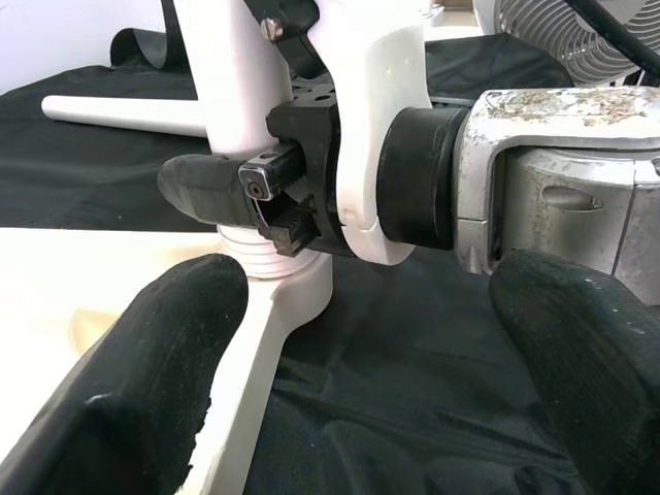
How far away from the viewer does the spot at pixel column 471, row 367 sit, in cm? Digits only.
18.8
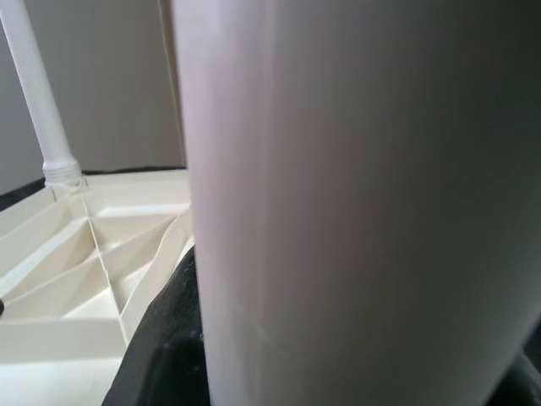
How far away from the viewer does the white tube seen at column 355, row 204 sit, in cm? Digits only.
5.7
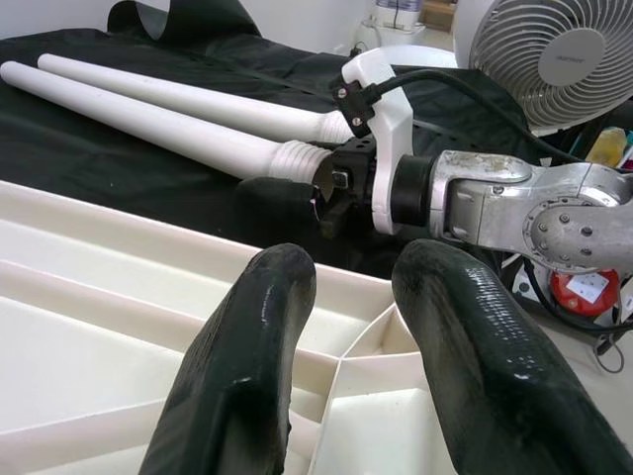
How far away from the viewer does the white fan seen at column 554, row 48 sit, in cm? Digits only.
48.5
